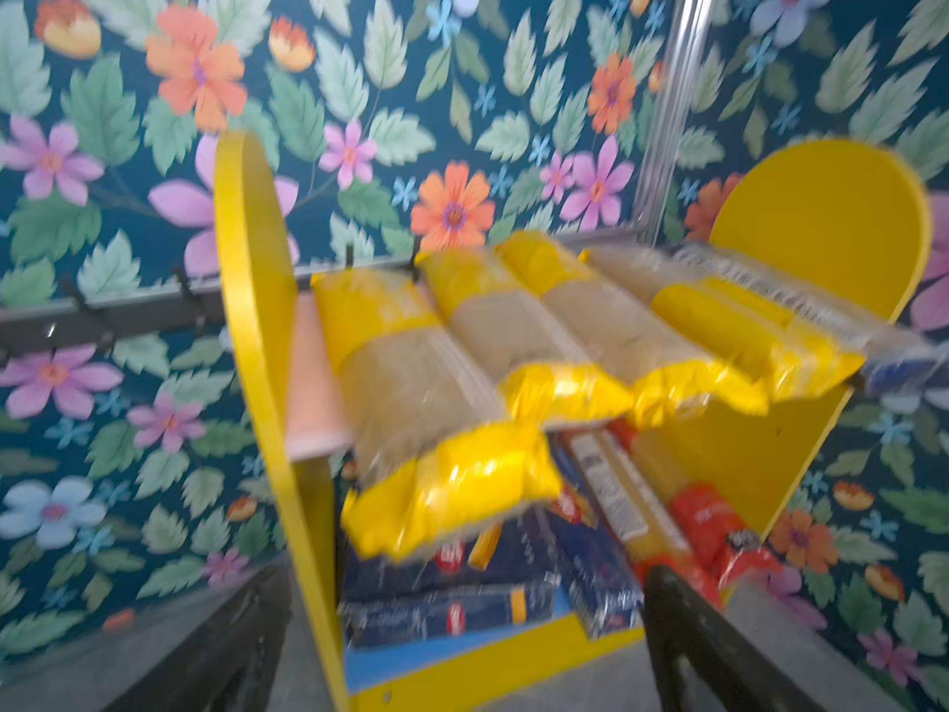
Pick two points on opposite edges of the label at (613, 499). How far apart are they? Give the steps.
Real span ≈ 15.9 cm
Edge pixels: (576, 436), (636, 537)
Span in pixels = √((636 − 576)² + (537 − 436)²) = 117 px
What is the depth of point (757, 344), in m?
0.251
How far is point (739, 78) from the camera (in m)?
0.511
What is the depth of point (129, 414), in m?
0.448
